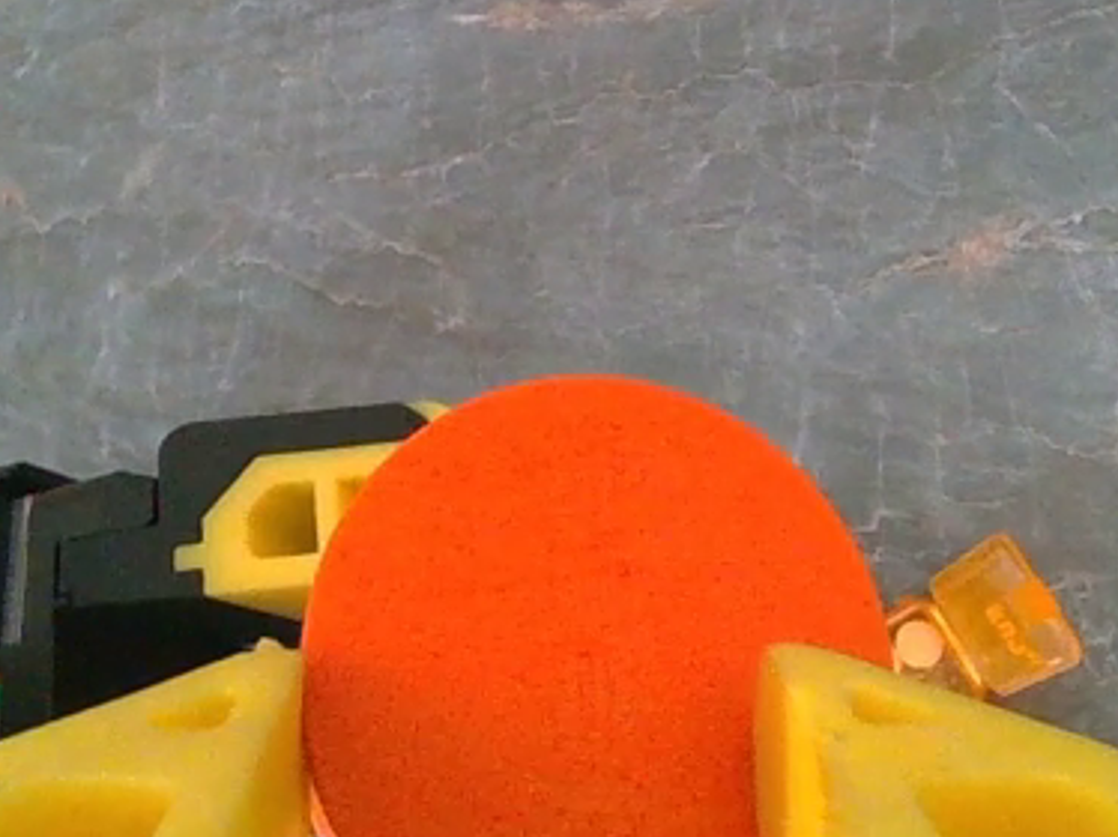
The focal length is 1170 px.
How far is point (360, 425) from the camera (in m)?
0.171
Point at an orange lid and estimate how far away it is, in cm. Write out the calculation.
Location: (551, 593)
Edges: (317, 579), (753, 762)
Span in the image = √((753 − 317)² + (762 − 579)²) = 473 px
Physical span ≈ 3.7 cm
Depth = focal length × physical span ÷ span in the image = 1170 × 3.7 ÷ 473 = 9.2 cm
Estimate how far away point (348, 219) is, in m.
0.396
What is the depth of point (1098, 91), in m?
0.295
